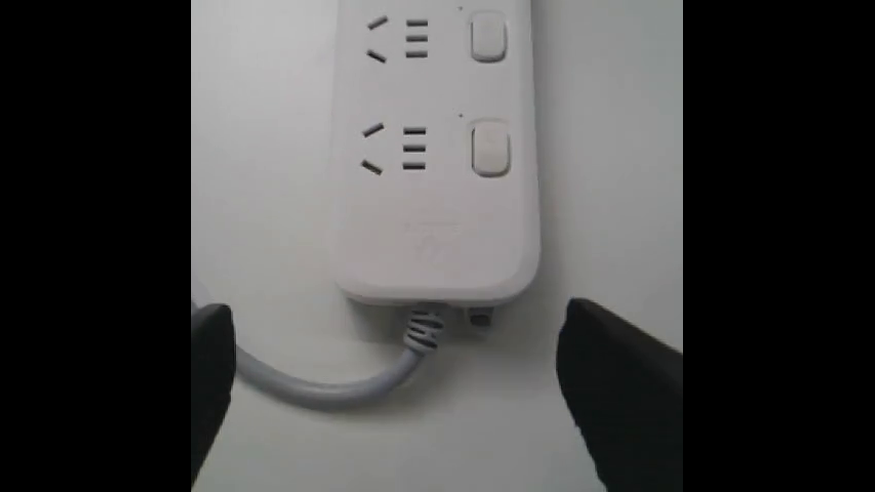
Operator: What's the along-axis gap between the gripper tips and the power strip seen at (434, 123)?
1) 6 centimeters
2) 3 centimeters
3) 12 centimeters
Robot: 1
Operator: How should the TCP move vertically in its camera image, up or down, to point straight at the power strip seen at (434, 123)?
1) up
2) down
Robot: 1
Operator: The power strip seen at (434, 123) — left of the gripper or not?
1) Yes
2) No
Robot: 2
